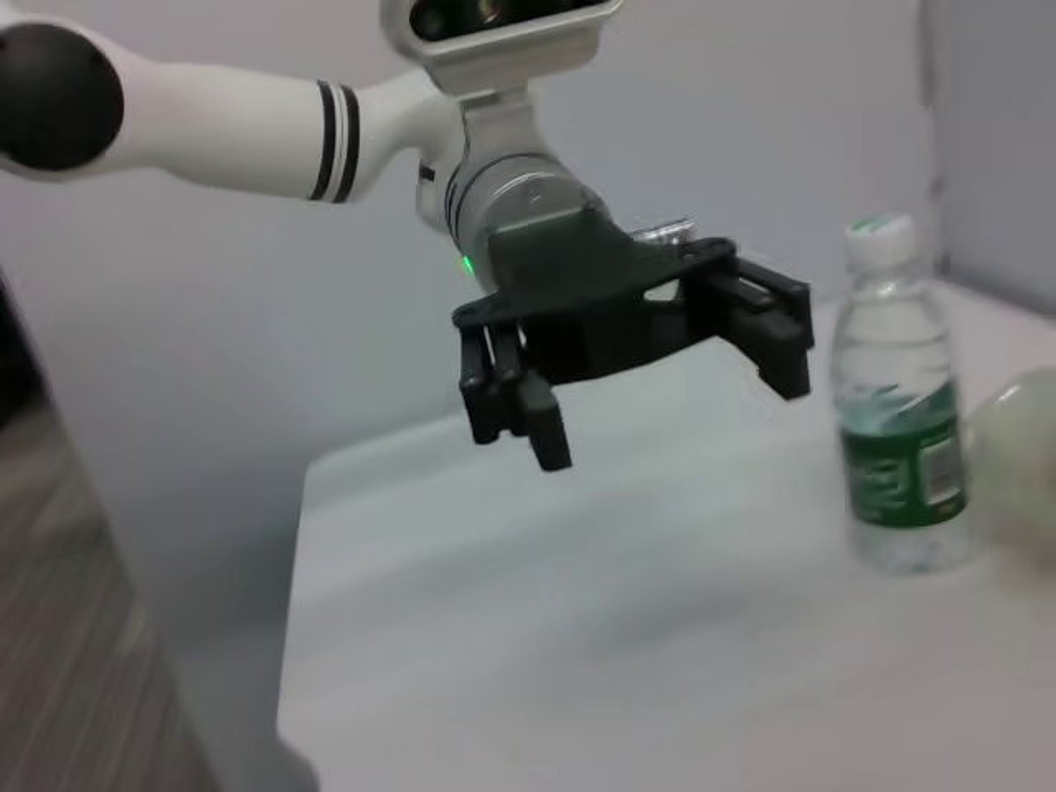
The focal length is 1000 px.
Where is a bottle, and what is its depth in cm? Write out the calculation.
Position in the image: (896, 395)
Endpoints: (872, 219), (920, 573)
Apparent span = sqrt((920 - 872)^2 + (573 - 219)^2) = 357 px
Real span ≈ 18.4 cm
Distance from the camera = focal length * real span / apparent span = 1000 * 18.4 / 357 = 51.5 cm
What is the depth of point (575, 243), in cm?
39.0
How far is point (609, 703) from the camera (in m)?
0.48
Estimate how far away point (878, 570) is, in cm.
53.2
